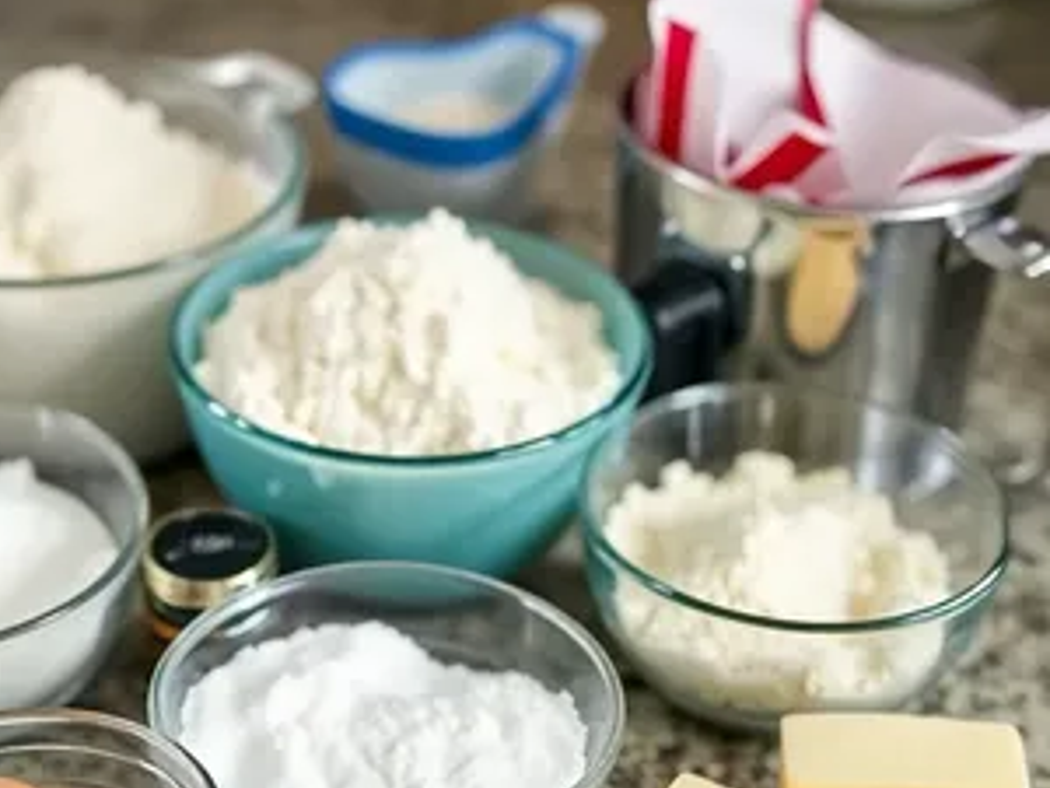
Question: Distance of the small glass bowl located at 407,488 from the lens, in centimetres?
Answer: About 83.8 centimetres from the camera.

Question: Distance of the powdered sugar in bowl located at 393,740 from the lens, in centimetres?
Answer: About 78.0 centimetres from the camera.

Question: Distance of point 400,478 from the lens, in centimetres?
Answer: About 83.5 centimetres from the camera.

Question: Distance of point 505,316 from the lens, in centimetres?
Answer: About 86.3 centimetres from the camera.

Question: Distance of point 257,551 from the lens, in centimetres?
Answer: About 84.9 centimetres from the camera.

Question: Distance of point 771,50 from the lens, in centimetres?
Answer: About 92.7 centimetres from the camera.

